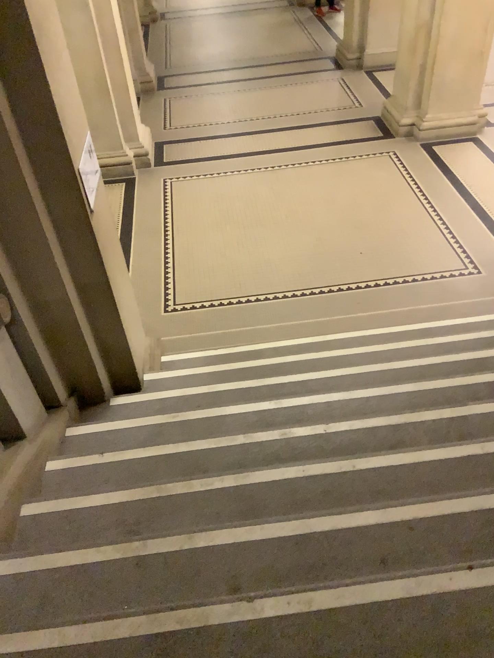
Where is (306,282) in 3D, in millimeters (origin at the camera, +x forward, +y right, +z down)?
(4711, 523, -341)

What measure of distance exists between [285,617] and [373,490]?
0.72m

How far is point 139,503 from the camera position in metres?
2.18

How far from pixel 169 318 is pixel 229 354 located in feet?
2.82

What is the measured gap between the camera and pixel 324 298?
4.58 meters

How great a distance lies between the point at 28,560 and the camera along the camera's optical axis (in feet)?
6.12

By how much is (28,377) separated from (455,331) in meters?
2.79

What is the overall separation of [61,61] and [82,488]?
180 centimetres

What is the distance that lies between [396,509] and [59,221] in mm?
1960

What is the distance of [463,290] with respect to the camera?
446 cm

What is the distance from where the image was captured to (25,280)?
259cm

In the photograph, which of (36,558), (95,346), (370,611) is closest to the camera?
(370,611)

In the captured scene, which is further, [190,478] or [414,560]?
[190,478]

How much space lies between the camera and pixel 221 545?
1.88m

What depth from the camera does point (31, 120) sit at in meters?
2.25

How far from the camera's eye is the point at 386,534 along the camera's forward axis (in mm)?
1873

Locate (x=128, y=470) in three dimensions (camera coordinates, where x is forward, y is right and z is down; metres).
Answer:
(2.44, -0.53, 0.67)

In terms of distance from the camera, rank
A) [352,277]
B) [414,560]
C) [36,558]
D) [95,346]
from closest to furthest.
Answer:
[414,560] < [36,558] < [95,346] < [352,277]

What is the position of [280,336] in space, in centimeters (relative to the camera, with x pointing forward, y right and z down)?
(416, 26, 11)

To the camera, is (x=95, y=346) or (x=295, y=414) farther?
(x=95, y=346)

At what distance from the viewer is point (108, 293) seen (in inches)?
120

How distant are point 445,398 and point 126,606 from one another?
6.10 feet
